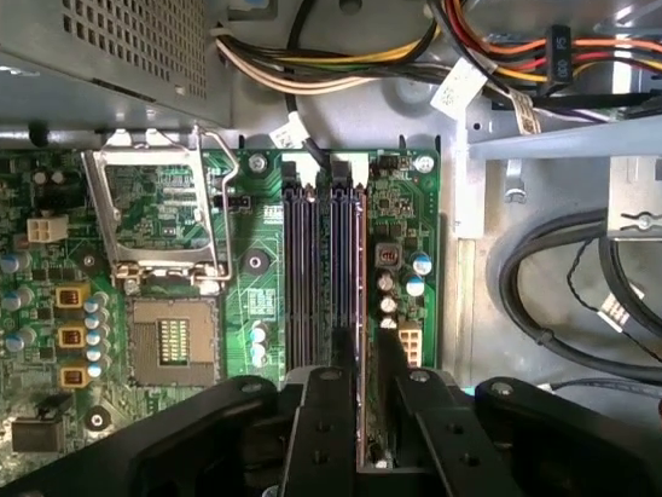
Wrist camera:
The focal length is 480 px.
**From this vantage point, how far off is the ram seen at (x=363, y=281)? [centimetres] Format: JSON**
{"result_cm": 19.3}

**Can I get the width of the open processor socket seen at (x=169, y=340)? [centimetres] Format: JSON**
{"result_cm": 3.9}

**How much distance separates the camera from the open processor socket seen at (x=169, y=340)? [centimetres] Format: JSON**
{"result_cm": 21.6}

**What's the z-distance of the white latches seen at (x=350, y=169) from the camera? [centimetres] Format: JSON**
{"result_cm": 19.2}

